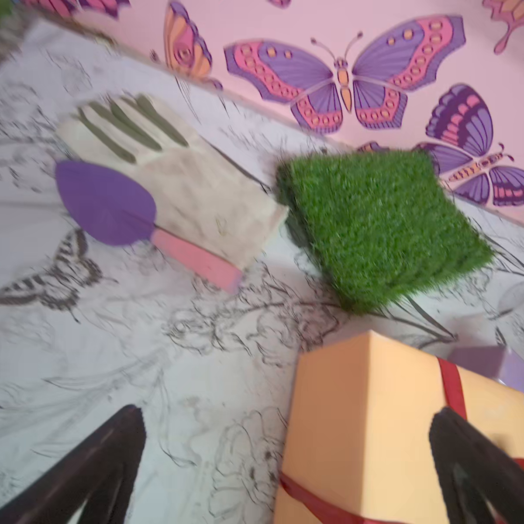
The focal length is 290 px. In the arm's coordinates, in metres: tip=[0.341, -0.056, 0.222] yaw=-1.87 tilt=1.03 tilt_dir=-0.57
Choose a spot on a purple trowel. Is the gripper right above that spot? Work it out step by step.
Purple trowel: at (106, 204)
Going straight down, the gripper lands at: (194, 428)
Error right in the picture: about -0.117 m
Error up in the picture: about 0.188 m
Picture right, in the arm's axes = (cos(yaw), sin(yaw)) = (cos(-1.87), sin(-1.87)) = (-0.295, -0.956)
Picture up, in the arm's axes = (-sin(yaw), cos(yaw)) = (0.956, -0.295)
Move = error right * picture right + error up * picture up = -0.117 * (-0.295, -0.956) + 0.188 * (0.956, -0.295) = (0.214, 0.056) m
Goal = tip + move = (0.341, -0.056) + (0.214, 0.056) = (0.555, 0.000) m
Length of the move = sqrt(0.214^2 + 0.056^2) = 0.221 m
Lined up (within 0.02 m)? 0.221 >= 0.02, so no
